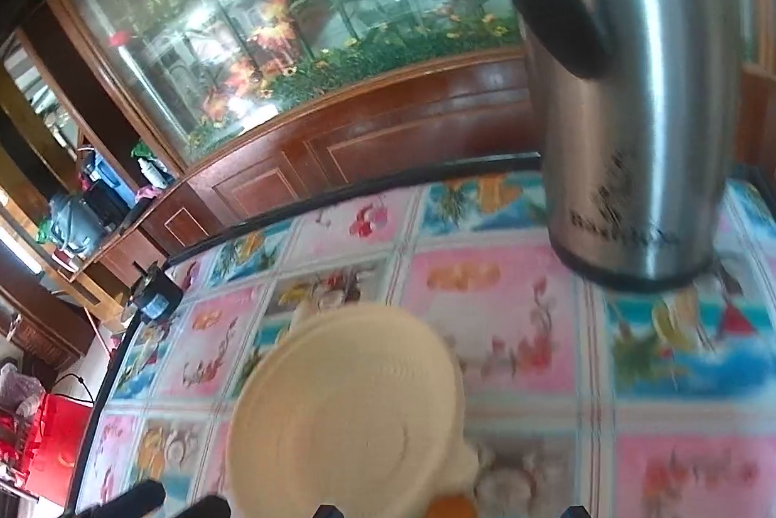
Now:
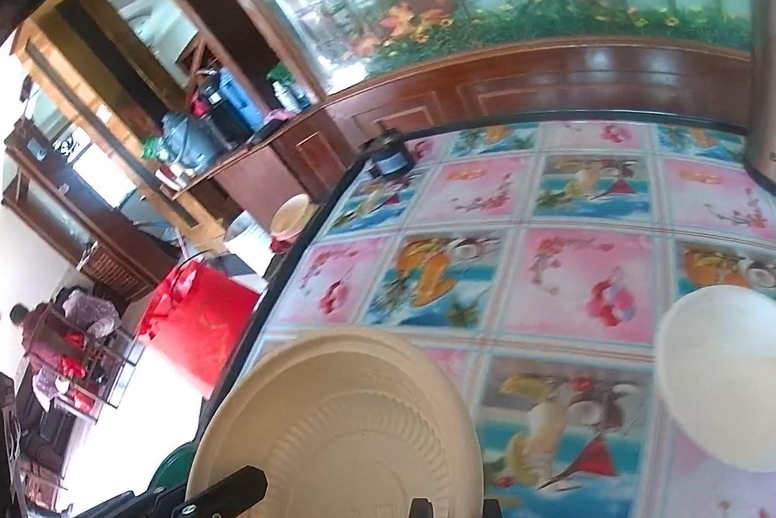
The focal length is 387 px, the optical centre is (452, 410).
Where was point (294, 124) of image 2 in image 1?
[160, 202]
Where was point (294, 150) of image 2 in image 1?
[163, 229]
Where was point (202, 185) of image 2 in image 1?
[92, 267]
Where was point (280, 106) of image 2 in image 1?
[148, 183]
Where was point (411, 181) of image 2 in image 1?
[170, 328]
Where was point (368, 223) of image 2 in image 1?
[133, 390]
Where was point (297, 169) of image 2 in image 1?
[168, 249]
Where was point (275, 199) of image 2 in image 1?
hidden
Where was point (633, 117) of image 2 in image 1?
[405, 183]
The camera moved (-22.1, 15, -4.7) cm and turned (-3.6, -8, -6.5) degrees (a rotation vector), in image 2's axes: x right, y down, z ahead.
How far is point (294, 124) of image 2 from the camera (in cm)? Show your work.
Match in image 1: (160, 202)
Lens distortion: too large to triangulate
Depth by eye ~ 102.0 cm
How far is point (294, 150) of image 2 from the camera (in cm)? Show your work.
Match in image 1: (163, 229)
Lens distortion: too large to triangulate
Depth by eye ~ 111.0 cm
